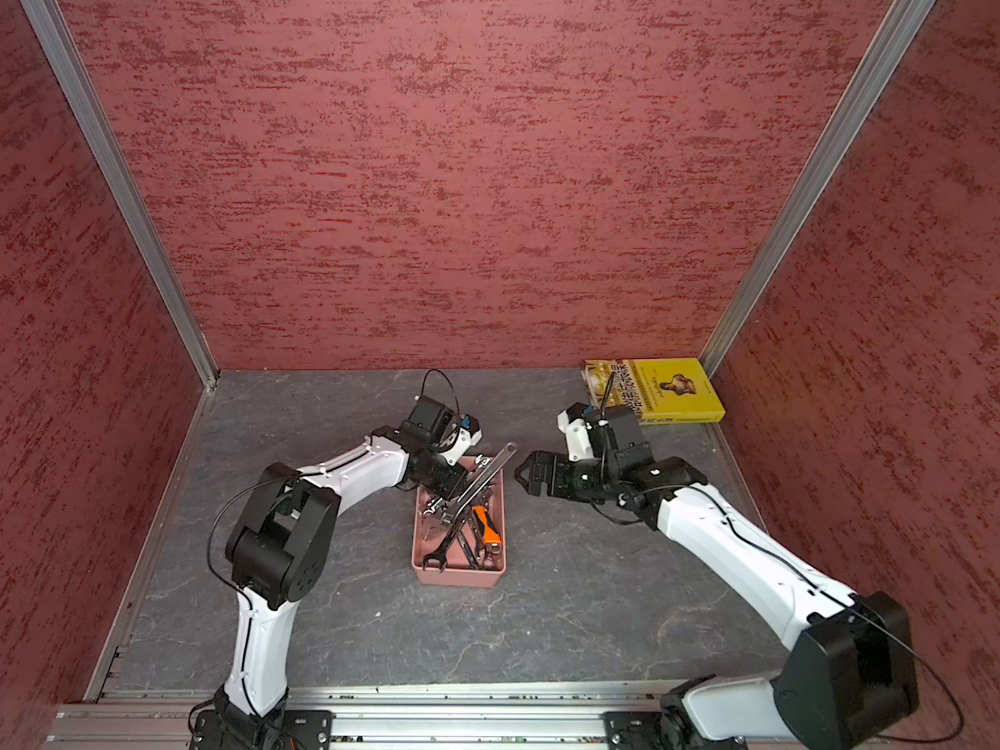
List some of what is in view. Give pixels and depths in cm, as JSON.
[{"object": "small open end wrench", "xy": [372, 556], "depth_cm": 94.6}, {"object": "yellow cardboard box", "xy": [666, 393], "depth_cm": 115.8}, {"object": "orange handled adjustable wrench", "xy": [490, 533], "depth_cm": 89.3}]
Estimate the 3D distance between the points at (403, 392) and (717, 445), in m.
0.725
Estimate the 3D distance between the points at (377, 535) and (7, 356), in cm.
62.0
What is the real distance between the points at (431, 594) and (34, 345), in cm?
71.2
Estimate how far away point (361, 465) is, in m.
0.641
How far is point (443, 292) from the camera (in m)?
1.091
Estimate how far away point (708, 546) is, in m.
0.532
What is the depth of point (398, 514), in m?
0.992
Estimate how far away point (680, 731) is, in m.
0.656
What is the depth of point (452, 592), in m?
0.900
